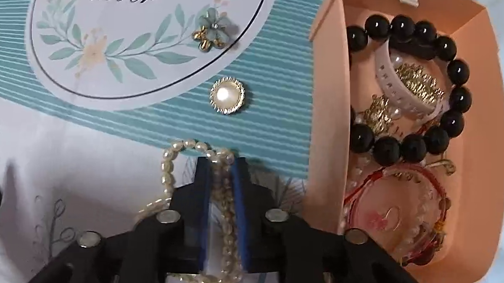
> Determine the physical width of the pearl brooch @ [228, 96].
1.9 centimeters
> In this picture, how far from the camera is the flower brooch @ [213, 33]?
14.7 centimeters
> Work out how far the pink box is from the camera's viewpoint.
10.9 centimeters
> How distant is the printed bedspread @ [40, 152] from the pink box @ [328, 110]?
17.2 centimeters
